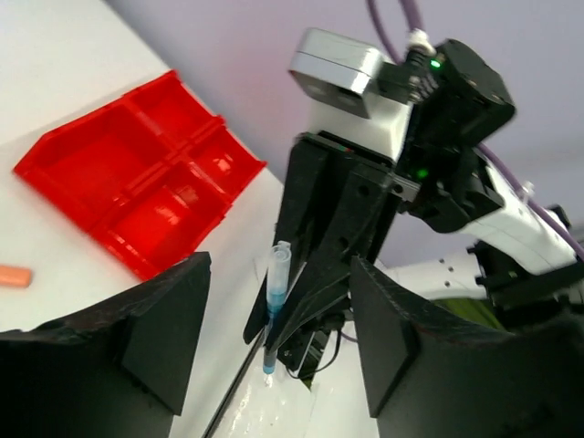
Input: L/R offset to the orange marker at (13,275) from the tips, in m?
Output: left 0.33 m
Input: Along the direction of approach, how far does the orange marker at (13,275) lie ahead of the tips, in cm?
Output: 13 cm
